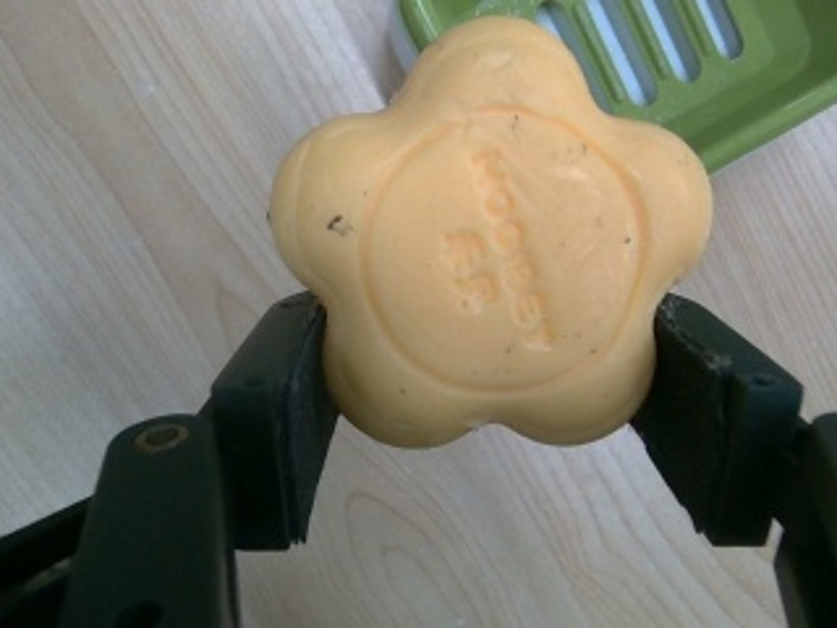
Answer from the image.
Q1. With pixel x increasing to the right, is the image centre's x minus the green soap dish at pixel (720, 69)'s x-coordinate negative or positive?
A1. Negative.

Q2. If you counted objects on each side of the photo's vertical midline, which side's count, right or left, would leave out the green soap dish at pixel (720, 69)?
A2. Left.

